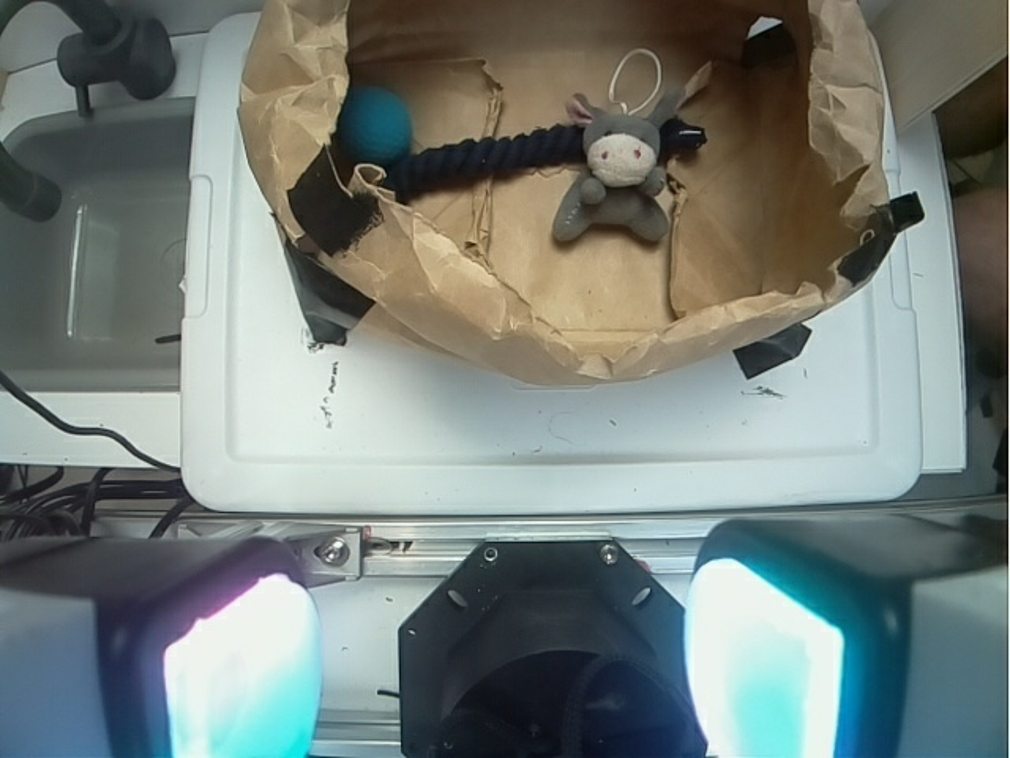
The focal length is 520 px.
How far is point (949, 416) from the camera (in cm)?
28.2
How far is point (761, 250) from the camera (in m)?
0.276
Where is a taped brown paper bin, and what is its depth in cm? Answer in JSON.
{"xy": [783, 217], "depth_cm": 26.2}
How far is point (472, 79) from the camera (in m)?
0.287
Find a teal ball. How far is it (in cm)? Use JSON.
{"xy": [373, 127], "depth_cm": 25.8}
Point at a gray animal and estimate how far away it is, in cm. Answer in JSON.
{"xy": [619, 182], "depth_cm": 24.8}
